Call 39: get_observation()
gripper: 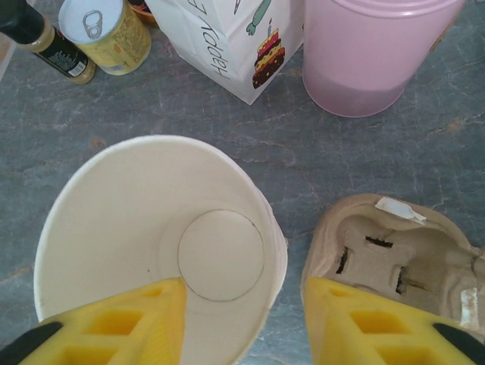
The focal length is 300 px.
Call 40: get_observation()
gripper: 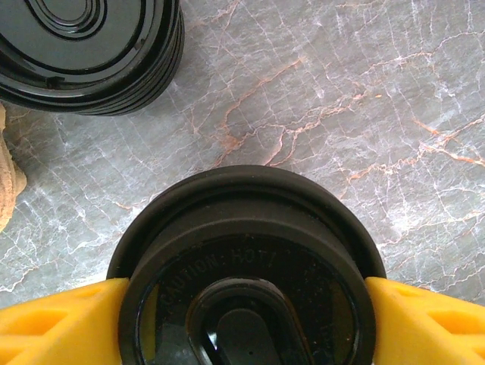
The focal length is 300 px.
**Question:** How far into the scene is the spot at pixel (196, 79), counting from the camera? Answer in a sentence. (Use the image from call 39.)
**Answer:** The spot at pixel (196, 79) appears at a camera distance of 13.4 in.

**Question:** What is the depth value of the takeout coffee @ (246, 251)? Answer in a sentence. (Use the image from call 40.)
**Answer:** The takeout coffee @ (246, 251) lies at roughly 2.9 in from the camera.

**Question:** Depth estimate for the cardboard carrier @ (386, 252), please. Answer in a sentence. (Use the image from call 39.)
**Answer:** The cardboard carrier @ (386, 252) is at a depth of 9.5 in.

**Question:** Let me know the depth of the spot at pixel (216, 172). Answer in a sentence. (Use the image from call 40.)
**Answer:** The scene depth at the spot at pixel (216, 172) is 3.4 in.

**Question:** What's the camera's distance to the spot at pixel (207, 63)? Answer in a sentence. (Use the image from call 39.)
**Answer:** The range from the camera to the spot at pixel (207, 63) is 11.2 in.

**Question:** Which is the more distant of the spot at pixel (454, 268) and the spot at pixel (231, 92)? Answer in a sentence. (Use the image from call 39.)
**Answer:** Between the spot at pixel (454, 268) and the spot at pixel (231, 92), the greater distance from the camera belongs to the spot at pixel (231, 92).

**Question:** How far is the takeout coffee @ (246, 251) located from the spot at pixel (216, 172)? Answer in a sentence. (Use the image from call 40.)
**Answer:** The 3D distance between the takeout coffee @ (246, 251) and the spot at pixel (216, 172) comes to 1.0 in.

